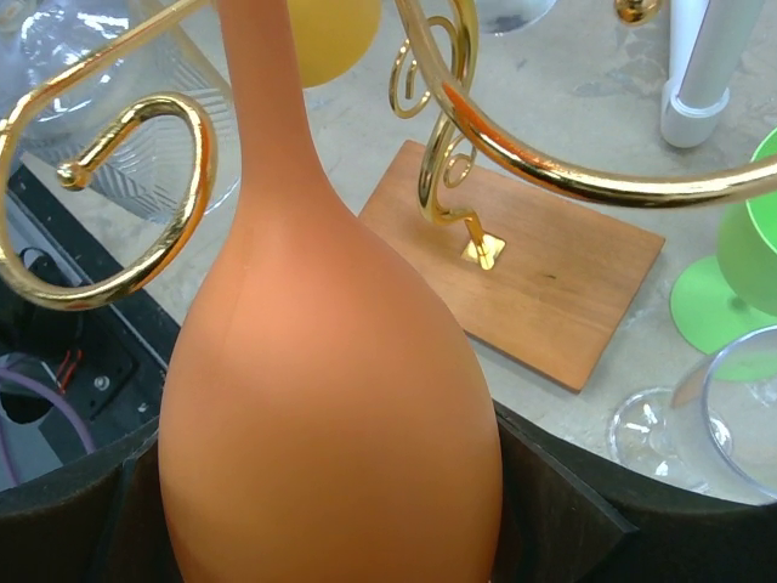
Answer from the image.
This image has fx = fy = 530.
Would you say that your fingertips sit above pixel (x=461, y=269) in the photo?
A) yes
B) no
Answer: B
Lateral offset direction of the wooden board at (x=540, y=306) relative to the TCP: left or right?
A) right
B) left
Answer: A
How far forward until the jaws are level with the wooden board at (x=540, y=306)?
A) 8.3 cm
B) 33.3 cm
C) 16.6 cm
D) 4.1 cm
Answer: C
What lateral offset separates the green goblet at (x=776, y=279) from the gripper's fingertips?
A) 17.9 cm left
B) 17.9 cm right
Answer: B
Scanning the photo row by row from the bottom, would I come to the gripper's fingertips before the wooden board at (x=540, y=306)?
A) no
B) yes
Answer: B
